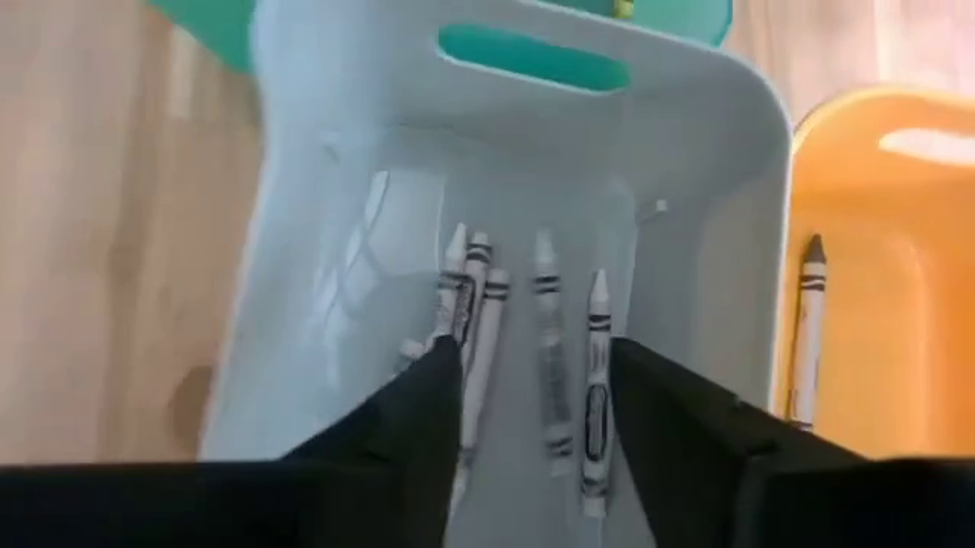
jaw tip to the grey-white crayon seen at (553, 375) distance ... 3.4 in
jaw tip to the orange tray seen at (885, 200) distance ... 6.9 in
